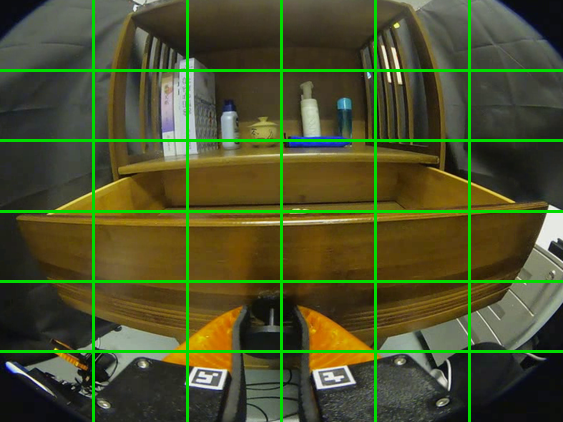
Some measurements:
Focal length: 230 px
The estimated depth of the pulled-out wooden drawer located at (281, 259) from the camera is 14 centimetres.
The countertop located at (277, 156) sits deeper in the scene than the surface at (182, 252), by 18 centimetres.
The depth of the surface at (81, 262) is 15 centimetres.
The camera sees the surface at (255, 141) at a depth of 52 centimetres.
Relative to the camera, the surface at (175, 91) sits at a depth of 42 centimetres.
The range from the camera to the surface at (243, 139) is 62 centimetres.
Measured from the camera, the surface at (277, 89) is 58 centimetres away.
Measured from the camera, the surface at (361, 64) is 53 centimetres away.
